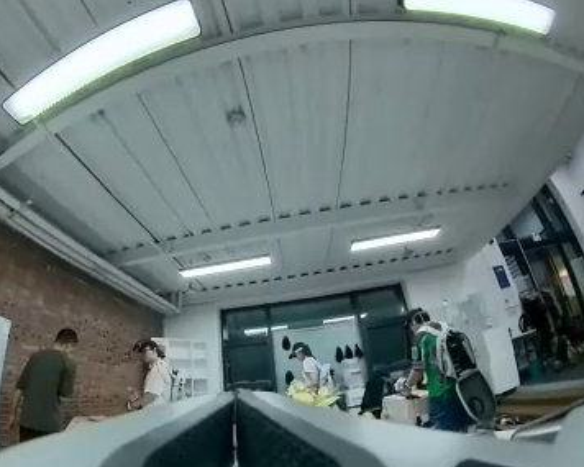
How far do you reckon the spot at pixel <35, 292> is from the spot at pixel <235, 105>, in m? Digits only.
2.61
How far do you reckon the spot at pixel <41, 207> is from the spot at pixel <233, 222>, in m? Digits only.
2.21
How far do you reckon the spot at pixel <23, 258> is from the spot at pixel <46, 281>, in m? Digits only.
0.37
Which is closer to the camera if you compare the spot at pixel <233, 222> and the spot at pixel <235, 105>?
spot at pixel <235, 105>
